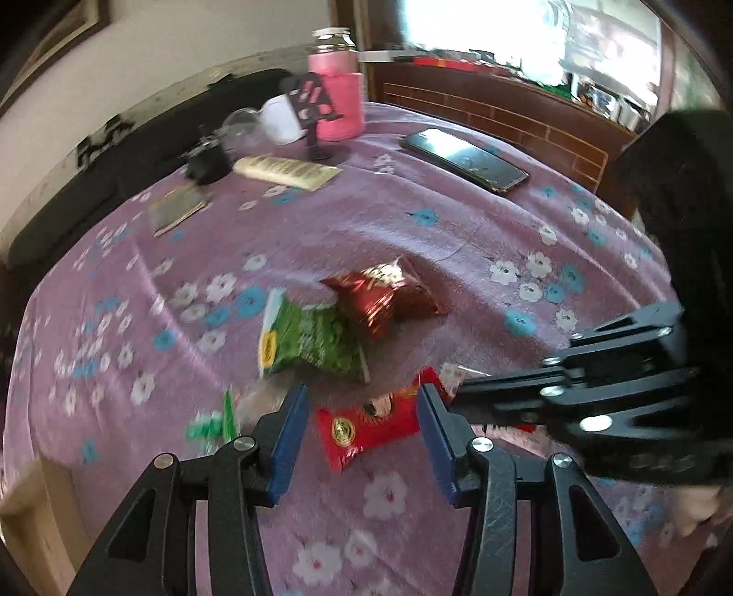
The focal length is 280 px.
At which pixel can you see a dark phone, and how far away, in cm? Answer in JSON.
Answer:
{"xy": [465, 158], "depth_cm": 28.1}

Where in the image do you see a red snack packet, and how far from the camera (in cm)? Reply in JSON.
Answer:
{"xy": [371, 423], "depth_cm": 12.2}

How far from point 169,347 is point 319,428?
13.3cm

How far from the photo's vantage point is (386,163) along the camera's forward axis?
292mm

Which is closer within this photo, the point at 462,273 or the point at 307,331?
the point at 307,331

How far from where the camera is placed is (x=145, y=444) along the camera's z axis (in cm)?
13.1

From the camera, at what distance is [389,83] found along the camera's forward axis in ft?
2.989

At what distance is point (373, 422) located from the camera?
122 mm

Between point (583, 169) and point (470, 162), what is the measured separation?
0.674 metres

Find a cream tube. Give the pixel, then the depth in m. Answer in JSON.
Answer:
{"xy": [287, 170], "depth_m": 0.279}

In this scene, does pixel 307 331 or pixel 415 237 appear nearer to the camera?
pixel 307 331

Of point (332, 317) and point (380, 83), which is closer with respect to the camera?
point (332, 317)

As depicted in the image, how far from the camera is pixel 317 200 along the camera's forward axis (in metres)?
0.260

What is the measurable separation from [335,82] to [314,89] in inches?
1.37

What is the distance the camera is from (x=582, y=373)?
94 millimetres

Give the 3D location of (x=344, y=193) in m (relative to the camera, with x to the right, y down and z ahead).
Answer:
(-0.017, -0.122, 0.263)

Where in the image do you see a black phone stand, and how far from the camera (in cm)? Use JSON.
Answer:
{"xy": [316, 107], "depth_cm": 27.8}

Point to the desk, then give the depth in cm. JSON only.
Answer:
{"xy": [458, 239], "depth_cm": 21.4}

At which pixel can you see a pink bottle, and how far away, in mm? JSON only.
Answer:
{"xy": [336, 92], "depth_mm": 285}

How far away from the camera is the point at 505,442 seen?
0.409 feet

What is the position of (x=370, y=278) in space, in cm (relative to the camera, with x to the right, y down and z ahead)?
(0.5, -2.2, 16.0)

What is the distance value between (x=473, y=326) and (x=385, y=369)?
6.2cm

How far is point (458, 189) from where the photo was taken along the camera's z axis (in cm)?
25.2
